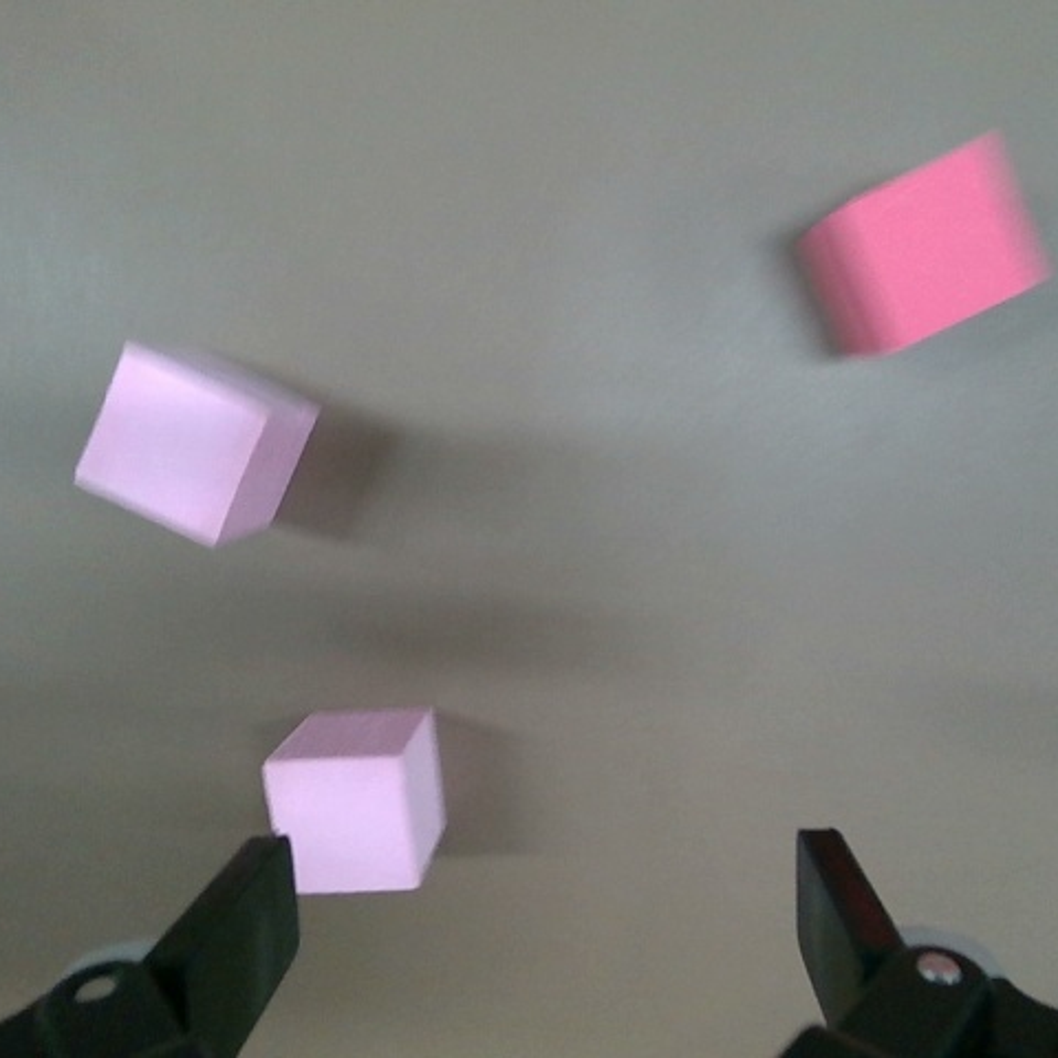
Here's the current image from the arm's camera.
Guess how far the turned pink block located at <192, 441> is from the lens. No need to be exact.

350 millimeters

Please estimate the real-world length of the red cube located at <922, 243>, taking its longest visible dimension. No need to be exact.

104 millimeters

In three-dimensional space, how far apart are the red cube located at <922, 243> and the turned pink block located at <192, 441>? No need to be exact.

301 millimeters

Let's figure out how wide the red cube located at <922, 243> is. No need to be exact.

60 millimeters

